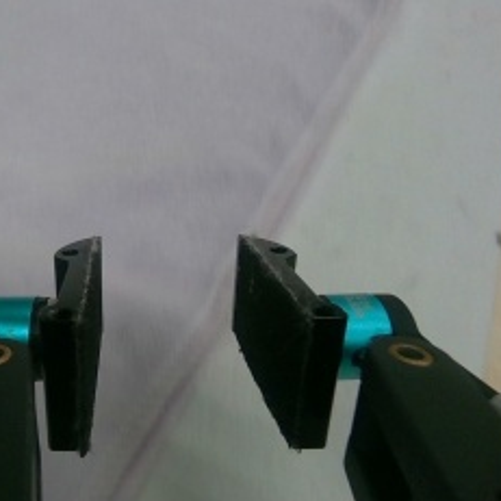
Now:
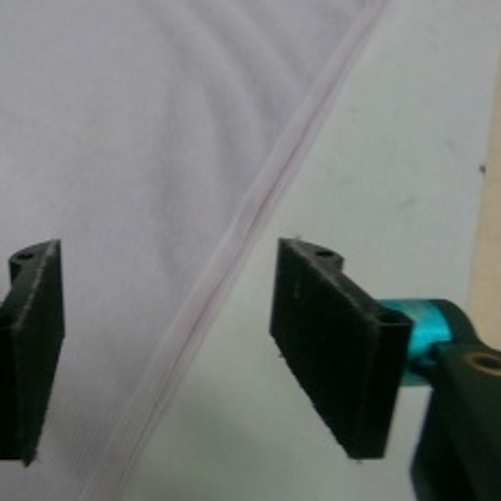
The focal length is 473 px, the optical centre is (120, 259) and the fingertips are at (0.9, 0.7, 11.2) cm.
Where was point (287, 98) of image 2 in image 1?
[281, 136]
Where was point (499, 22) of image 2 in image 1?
out of view
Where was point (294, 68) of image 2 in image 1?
[293, 96]
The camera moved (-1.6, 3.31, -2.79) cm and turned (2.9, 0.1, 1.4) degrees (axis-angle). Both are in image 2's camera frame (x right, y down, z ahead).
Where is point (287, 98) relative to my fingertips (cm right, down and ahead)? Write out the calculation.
Match in image 1: (281, 136)
Lens distortion: small
Corrected for the turn = (281, 136) rotated by (-2.9, -0.1, -1.4) degrees = (275, 157)
Disparity in y = 157 - 98 = 59 px
Pixels from centre = 157 - 259 = -102 px
Depth = (focal length · move down - pixels from centre · move ahead) / disparity = (473 · 3.31 - (-102) · (-2.79)) / 59 = (1565.63 - 284.58) / 59 = 1281.05 / 59 = 21.7 cm
Right of the camera = (x - centre x) · depth / focal length = (287 - 120) · 21.7 / 473 = 7.7 cm
Down from the camera = (y - centre y) · depth / focal length = (98 - 259) · 21.7 / 473 = -7.4 cm
From the fingertips = (right, down, depth) - fingertips = (7.7, -7.4, 21.7) - (0.9, 0.7, 11.2) = (6.8, -8.1, 10.5) cm
Between the fingers? no
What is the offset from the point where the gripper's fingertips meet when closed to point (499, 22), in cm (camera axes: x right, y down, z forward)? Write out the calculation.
Match in image 1: out of view, so can't triangulate
Depth ≈ 24.6 cm
Right of the camera ≈ 19.9 cm
Down from the camera ≈ -12.4 cm
From the fingertips = (right, down, depth) - fingertips = (19.9, -12.4, 24.6) - (0.9, 0.7, 11.2) = (19.0, -13.1, 13.4) cm
Between the fingers? no
